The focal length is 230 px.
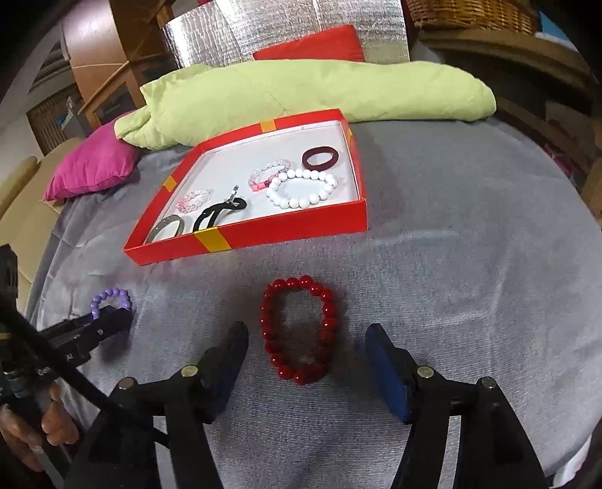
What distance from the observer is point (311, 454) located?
0.10 m

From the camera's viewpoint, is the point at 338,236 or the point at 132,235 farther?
the point at 132,235

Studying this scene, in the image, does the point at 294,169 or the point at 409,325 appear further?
the point at 294,169

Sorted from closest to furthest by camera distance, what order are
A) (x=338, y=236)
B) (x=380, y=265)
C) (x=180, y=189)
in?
1. (x=380, y=265)
2. (x=338, y=236)
3. (x=180, y=189)

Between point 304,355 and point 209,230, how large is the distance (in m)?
0.12

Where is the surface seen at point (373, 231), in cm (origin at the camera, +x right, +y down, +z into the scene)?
(5.3, -2.6, 17.5)

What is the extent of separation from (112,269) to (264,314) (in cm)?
26.4

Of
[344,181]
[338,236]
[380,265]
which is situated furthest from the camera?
[344,181]

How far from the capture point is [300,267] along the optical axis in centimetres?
17.0

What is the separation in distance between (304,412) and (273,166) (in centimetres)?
26.0

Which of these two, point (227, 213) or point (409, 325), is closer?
point (409, 325)

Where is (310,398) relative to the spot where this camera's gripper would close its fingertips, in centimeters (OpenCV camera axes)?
(0.2, 3.9, -1.4)

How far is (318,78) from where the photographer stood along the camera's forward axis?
305mm

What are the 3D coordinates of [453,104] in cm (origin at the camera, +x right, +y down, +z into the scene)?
(25.9, -28.1, 26.7)

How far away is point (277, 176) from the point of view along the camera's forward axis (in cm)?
23.7

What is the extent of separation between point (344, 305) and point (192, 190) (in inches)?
10.85

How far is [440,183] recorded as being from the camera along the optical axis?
0.655ft

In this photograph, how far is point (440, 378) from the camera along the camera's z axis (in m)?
0.07

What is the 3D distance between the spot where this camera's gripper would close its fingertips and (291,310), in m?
0.03

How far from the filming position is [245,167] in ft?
0.95

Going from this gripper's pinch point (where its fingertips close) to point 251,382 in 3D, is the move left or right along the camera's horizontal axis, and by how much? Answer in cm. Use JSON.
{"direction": "left", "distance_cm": 3.4}

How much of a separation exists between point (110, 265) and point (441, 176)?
0.45m

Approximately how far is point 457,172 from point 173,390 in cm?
30.4

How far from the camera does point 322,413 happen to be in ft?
0.36

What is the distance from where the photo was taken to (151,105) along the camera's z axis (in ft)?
1.15

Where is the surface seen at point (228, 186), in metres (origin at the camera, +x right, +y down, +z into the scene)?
(-0.096, -0.098, 0.267)

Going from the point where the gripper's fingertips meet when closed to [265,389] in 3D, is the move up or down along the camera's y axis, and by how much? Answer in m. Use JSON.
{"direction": "down", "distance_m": 0.038}
